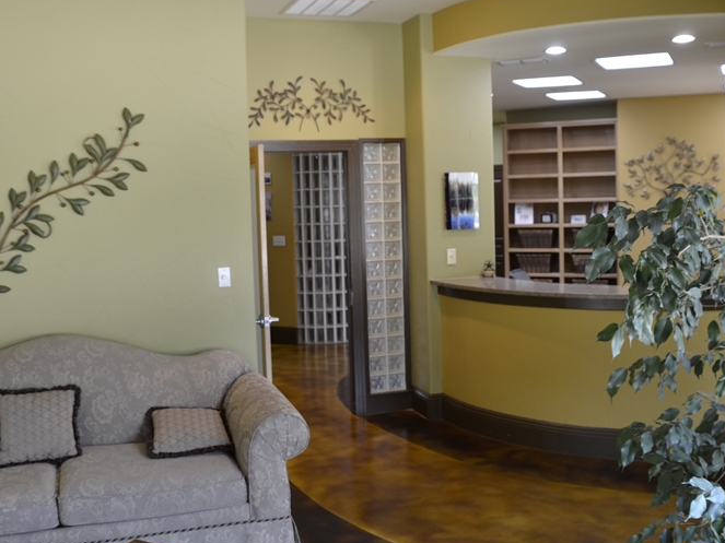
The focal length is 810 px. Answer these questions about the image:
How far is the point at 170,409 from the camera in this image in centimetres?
413

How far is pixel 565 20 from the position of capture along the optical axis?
511cm

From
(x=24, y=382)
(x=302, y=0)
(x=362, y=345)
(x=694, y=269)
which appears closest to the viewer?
(x=694, y=269)

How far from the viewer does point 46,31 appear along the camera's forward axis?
14.2ft

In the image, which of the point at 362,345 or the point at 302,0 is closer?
the point at 302,0

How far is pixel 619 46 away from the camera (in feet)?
19.5

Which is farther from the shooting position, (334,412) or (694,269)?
(334,412)

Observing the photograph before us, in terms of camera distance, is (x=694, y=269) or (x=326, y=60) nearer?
(x=694, y=269)

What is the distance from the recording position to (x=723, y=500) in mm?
1568

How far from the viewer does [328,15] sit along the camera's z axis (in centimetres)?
578

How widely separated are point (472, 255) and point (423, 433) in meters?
1.43

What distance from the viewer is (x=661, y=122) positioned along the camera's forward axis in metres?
9.07

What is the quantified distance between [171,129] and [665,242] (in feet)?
11.0

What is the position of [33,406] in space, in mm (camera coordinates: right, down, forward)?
(-1571, 647, 3931)

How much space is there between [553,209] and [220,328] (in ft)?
20.2

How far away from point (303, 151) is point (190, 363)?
2.22m

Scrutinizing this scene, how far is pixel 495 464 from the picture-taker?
197 inches

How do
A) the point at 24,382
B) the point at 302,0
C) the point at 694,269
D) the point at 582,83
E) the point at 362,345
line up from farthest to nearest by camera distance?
the point at 582,83 → the point at 362,345 → the point at 302,0 → the point at 24,382 → the point at 694,269

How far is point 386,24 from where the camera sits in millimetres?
6117

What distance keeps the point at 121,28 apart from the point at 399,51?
241cm

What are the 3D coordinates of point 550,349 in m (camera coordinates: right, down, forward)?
(1.21, 0.50, 5.20)

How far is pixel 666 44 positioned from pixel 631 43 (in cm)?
30

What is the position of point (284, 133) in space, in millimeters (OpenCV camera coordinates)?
(-572, -1018, 5966)
